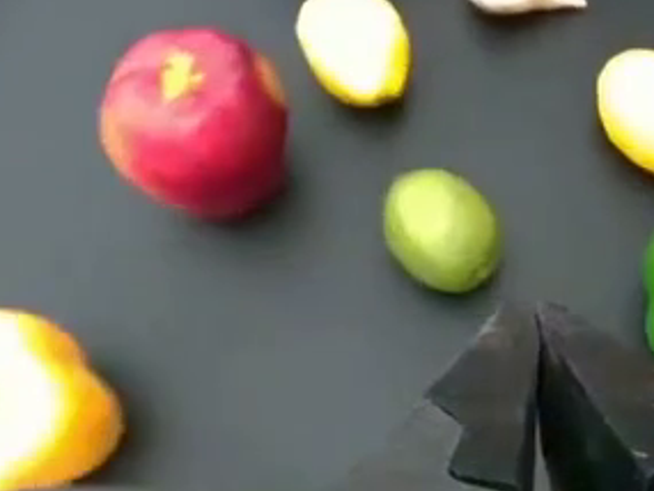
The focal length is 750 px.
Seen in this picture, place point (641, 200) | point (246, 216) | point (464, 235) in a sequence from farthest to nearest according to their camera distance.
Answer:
point (246, 216) > point (641, 200) > point (464, 235)

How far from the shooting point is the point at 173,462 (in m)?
0.344

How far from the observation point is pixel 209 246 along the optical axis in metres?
0.377

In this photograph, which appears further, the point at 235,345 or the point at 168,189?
the point at 235,345

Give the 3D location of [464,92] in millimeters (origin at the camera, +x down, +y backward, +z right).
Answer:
(-80, -382, 72)

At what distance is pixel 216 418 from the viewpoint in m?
0.347

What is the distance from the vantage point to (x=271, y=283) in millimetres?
364

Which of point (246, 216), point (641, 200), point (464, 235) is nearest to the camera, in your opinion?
point (464, 235)

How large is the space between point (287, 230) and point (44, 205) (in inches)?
4.87

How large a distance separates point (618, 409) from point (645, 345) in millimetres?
279

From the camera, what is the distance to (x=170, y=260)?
378mm

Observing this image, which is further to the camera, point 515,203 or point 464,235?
point 515,203

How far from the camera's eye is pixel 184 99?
31.0 centimetres

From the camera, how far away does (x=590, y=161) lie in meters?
0.356

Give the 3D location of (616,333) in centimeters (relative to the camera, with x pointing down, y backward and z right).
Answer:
(4.1, -32.5, 13.2)

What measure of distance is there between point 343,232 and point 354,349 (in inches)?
2.29

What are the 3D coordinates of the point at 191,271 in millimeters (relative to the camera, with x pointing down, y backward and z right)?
(12, -373, -62)

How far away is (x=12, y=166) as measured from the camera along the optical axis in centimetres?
41.1

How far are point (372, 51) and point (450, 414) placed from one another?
0.303 metres

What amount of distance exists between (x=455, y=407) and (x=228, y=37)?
11.15 inches

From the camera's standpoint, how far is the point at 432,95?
38.5 centimetres

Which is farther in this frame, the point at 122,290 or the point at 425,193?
the point at 122,290
